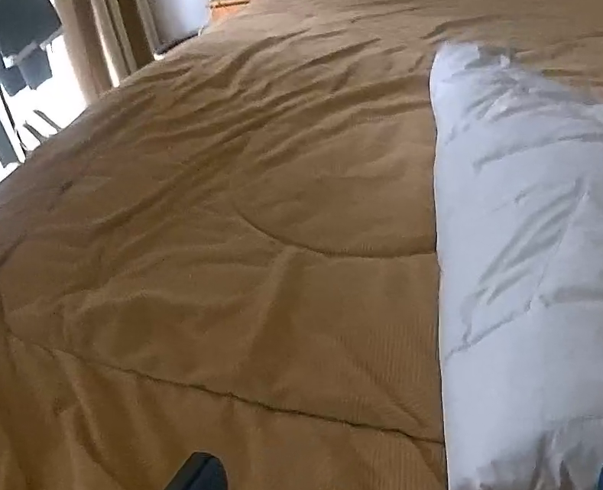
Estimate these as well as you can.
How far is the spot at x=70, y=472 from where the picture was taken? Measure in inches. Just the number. 10.0
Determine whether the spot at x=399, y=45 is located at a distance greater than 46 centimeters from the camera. yes
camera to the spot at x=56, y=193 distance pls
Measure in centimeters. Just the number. 45.6
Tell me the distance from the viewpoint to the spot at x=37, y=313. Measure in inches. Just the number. 14.0
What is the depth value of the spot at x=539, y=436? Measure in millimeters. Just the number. 146
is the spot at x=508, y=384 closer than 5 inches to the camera no
